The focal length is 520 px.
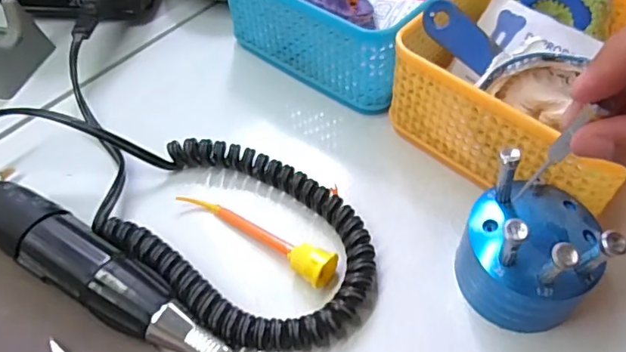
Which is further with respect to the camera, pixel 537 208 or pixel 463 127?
pixel 463 127

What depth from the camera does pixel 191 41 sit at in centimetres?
36.9

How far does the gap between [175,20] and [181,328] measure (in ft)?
0.790

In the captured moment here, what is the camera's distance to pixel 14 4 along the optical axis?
13.09 inches

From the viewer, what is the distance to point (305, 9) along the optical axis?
284 mm

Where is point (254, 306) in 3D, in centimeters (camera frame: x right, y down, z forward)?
(-2.6, 6.0, 24.5)

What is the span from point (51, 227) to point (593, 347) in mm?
250

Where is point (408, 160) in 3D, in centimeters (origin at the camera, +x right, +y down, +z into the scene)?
(5.6, -0.9, 29.3)

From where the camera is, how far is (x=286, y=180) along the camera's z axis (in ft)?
0.902

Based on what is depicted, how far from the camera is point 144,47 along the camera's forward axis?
36.7 centimetres

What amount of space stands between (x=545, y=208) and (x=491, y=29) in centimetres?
13.3

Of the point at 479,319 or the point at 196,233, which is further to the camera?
the point at 196,233

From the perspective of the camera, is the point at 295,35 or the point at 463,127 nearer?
the point at 463,127

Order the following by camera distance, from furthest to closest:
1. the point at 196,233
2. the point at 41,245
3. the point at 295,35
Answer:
the point at 295,35 > the point at 196,233 > the point at 41,245

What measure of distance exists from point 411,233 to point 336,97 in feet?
0.330

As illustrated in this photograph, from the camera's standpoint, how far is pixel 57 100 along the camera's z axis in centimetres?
34.1

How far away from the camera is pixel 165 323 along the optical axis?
0.745 feet

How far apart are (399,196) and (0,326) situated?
0.195 metres

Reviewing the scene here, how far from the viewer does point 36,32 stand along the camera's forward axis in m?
0.351

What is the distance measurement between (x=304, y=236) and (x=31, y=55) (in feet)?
0.727

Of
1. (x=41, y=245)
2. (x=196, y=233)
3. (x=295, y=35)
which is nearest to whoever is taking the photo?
(x=41, y=245)

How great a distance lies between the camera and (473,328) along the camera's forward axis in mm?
234

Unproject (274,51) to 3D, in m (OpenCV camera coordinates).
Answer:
(-0.024, -0.080, 0.331)
